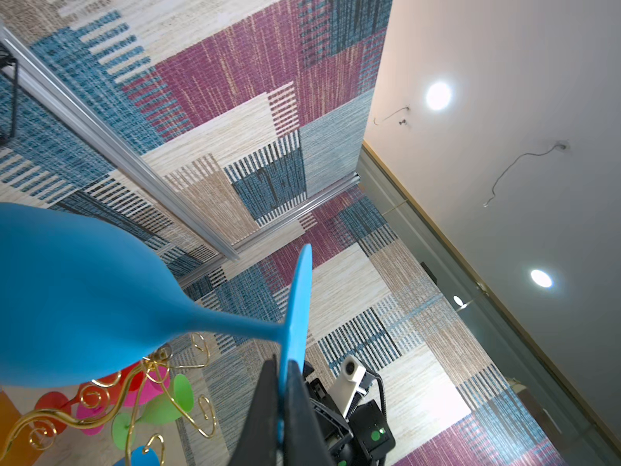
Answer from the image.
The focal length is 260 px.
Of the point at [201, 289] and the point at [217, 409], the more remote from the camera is the point at [201, 289].
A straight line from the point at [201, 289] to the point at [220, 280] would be 8.3cm long.
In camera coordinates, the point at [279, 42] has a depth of 44.0cm.
